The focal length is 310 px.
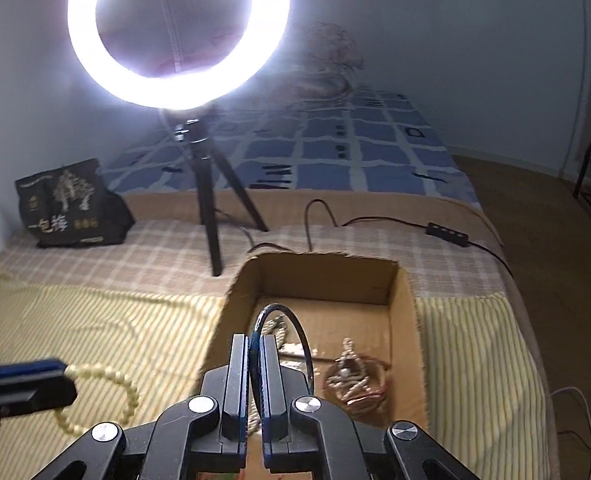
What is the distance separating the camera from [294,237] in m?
0.458

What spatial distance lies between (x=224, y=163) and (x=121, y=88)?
170mm

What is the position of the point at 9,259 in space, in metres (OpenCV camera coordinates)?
(-0.587, 0.028, 0.444)

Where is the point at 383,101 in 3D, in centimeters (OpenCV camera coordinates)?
(37.6, -57.3, 117.2)

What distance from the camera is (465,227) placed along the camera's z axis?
1.532 ft

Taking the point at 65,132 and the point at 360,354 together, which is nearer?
the point at 360,354

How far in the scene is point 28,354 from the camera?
11.16 inches

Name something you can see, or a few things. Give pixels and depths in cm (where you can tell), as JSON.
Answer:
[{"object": "box", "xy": [407, 312], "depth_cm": 27.8}, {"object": "thin dark blue bangle", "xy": [285, 332]}, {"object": "black tripod", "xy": [209, 210], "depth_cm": 39.1}]

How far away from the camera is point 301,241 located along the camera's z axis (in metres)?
0.449

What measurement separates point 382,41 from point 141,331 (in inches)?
60.27

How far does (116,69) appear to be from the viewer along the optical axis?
28.6 cm

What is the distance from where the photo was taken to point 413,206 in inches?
20.29

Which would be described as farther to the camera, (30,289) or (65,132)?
(65,132)

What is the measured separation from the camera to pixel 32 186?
41.8 centimetres

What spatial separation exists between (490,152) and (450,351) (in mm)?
1638

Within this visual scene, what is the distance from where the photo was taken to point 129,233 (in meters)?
0.488

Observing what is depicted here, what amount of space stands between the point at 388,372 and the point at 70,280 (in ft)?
1.537

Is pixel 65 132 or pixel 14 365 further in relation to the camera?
pixel 65 132
